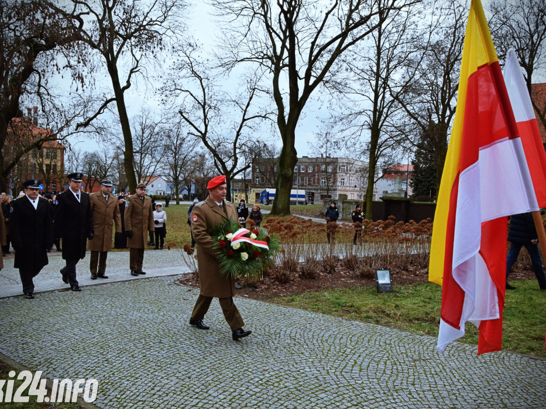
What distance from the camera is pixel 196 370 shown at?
4674mm

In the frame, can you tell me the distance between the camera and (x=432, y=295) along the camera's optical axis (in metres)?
8.85

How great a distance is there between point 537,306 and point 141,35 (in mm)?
16816

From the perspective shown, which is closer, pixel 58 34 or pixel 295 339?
pixel 295 339

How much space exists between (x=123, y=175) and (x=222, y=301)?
7017 centimetres

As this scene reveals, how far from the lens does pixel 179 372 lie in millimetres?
4603

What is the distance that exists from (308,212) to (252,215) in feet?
81.1

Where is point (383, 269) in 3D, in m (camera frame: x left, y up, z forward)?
(-2.53, -1.48, 9.67)

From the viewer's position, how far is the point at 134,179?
2075 centimetres

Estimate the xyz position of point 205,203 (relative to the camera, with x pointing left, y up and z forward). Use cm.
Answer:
(93, 1, 591)

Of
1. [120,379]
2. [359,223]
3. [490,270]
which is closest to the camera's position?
[490,270]

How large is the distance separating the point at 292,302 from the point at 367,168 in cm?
3046

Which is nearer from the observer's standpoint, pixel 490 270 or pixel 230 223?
pixel 490 270

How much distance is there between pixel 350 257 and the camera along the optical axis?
37.5ft

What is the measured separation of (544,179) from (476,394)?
87.4 inches

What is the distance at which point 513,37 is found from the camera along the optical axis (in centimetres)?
2096

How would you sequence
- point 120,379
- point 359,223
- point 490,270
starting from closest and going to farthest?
point 490,270 < point 120,379 < point 359,223

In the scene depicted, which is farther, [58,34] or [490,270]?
[58,34]

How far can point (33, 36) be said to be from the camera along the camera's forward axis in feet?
27.2

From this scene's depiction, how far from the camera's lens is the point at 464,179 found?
3.08m

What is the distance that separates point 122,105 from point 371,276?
15.5 meters

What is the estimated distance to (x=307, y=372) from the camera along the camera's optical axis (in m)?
4.60

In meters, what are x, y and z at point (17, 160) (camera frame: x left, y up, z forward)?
(7.30, 1.26, 12.26)
